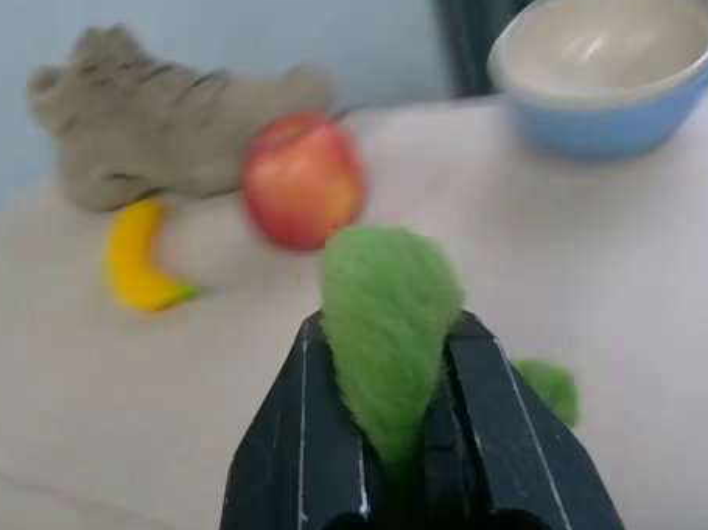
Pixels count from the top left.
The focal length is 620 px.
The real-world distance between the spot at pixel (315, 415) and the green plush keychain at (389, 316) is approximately 15 mm.
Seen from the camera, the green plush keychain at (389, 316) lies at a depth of 70 mm.
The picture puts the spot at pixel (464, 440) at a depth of 63 mm.
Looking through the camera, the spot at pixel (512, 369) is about 69 mm away.
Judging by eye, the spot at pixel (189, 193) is 477 mm from the camera.
